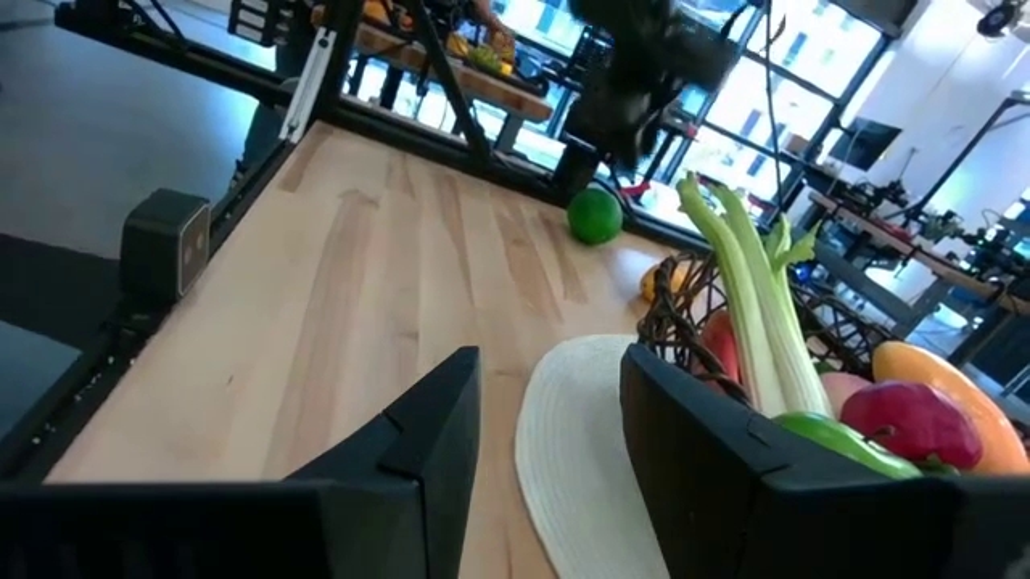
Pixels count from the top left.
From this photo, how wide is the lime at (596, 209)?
Close to 70 mm.
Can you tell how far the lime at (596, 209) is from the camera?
It's 671 mm away.
